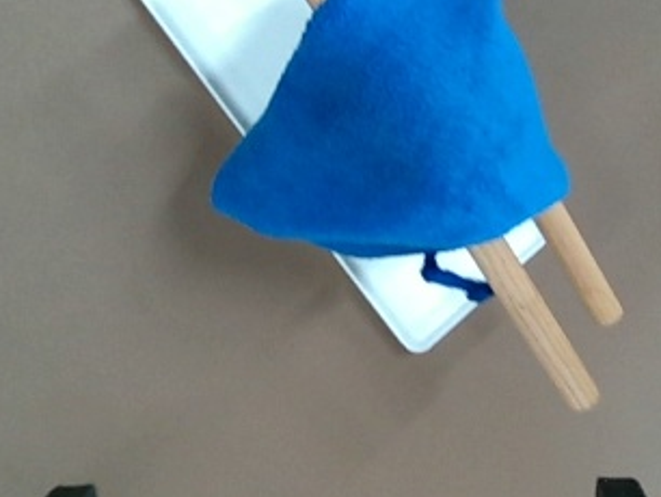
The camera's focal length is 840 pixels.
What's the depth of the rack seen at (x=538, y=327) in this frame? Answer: 327mm
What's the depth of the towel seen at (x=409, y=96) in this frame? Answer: 276mm
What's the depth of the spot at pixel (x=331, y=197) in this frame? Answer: 298mm
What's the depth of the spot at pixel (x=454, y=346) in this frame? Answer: 466mm
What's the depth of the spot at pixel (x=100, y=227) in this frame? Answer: 394mm
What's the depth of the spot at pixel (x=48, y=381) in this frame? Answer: 400mm
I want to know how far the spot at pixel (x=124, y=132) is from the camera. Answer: 389mm
